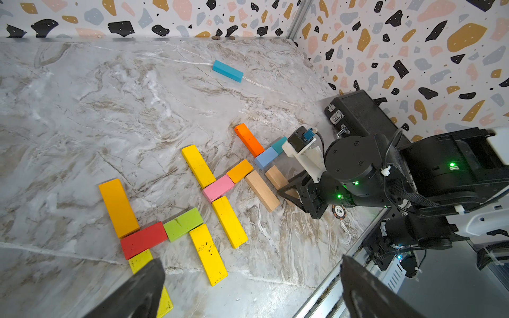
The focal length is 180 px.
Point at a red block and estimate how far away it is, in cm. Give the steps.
Location: (147, 237)
Endpoints: (138, 230), (148, 248)
Apparent size = sqrt((148 - 138)^2 + (248 - 230)^2) = 21 px
Actual size: about 3.0 cm
Depth = focal length * actual size / apparent size = 180 * 3.0 / 21 = 25.7 cm
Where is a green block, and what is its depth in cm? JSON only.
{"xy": [179, 226], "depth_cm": 30.4}
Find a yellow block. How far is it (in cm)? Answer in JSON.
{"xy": [216, 272], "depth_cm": 29.2}
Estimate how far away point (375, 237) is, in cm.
44.2
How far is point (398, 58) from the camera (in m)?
0.581
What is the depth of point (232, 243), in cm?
32.3
